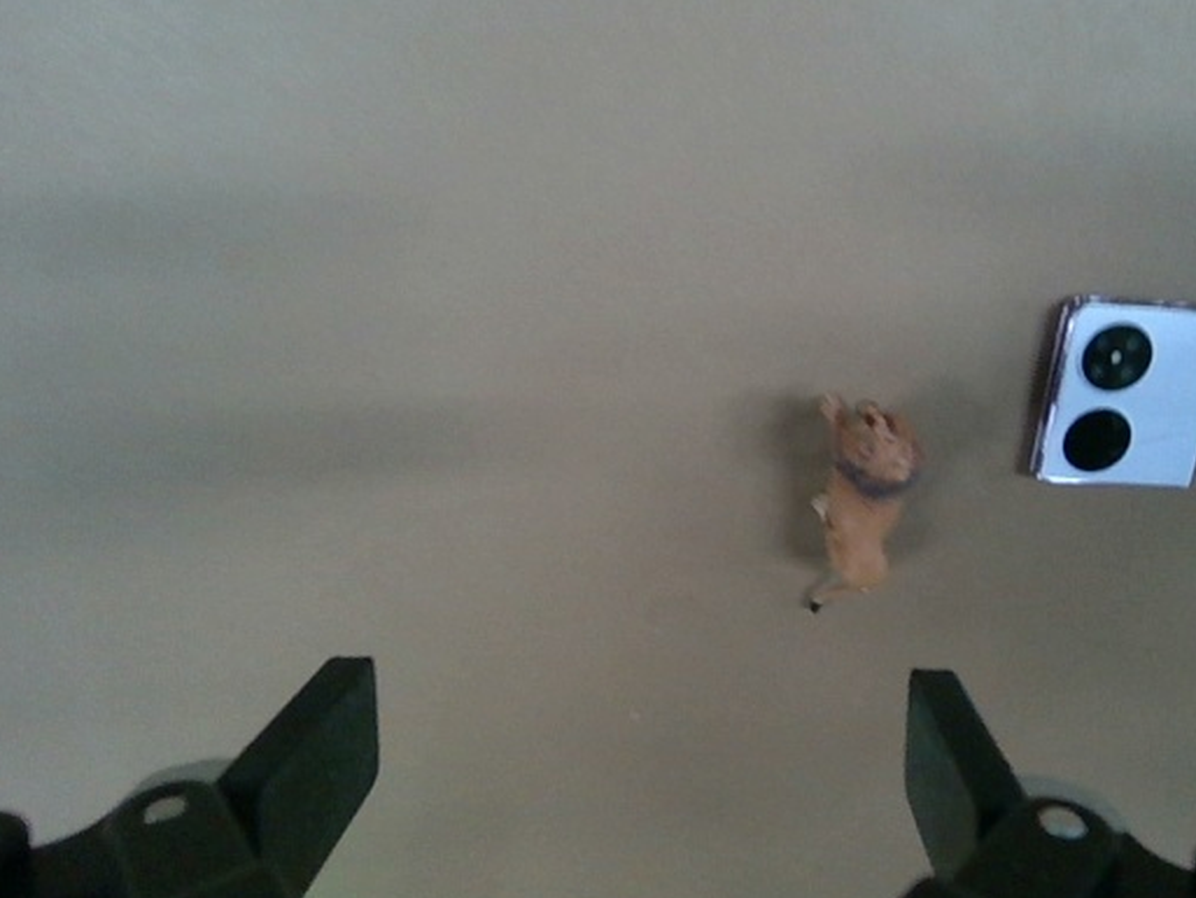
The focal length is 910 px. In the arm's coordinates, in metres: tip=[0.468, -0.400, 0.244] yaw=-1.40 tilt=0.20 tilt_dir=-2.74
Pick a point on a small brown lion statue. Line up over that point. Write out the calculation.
Small brown lion statue: pixel (875, 449)
Spot straight below the gripper: (650, 366)
Gap right in the image ≈ 0.086 m
Gap up in the image ≈ -0.018 m
Image right, in the arm's axes = (cos(yaw), sin(yaw)) = (cos(-1.40), sin(-1.40)) = (0.170, -0.985)
Image up, in the arm's axes = (-sin(yaw), cos(yaw)) = (0.985, 0.170)
Move = gap right × image right + gap up × image up = 0.086 × (0.170, -0.985) + (-0.018) × (0.985, 0.170) = (-0.003, -0.088) m
Goal = tip + move = (0.468, -0.400) + (-0.003, -0.088) = (0.465, -0.488) m
Distance to move = √((-0.003)² + (-0.088)²) = 0.088 m
Lined up before moving (within 0.02 m)? 0.088 ≥ 0.02, so no
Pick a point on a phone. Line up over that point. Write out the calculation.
Phone: pixel (1136, 367)
Spot straight below the gripper: (650, 366)
Gap right in the image ≈ 0.216 m
Gap up in the image ≈ -0.004 m
Image right, in the arm's axes = (cos(yaw), sin(yaw)) = (cos(-1.40), sin(-1.40)) = (0.170, -0.985)
Image up, in the arm's axes = (-sin(yaw), cos(yaw)) = (0.985, 0.170)
Move = gap right × image right + gap up × image up = 0.216 × (0.170, -0.985) + (-0.004) × (0.985, 0.170) = (0.033, -0.213) m
Goal = tip + move = (0.468, -0.400) + (0.033, -0.213) = (0.501, -0.613) m
Distance to move = √(0.033² + (-0.213)²) = 0.216 m
Lined up before moving (within 0.02 m)? 0.216 ≥ 0.02, so no
